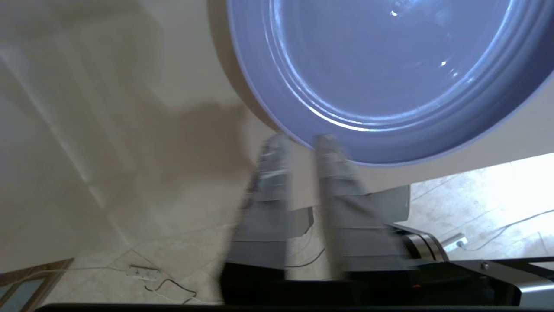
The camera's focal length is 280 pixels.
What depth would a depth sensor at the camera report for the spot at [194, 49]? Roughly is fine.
0.17 m
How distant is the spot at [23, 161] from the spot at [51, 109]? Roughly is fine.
0.05 m
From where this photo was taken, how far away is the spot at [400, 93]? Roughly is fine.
0.19 m
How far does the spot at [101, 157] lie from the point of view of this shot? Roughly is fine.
0.20 m
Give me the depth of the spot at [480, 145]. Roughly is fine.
0.22 m
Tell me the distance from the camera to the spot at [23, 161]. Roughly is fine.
0.20 m
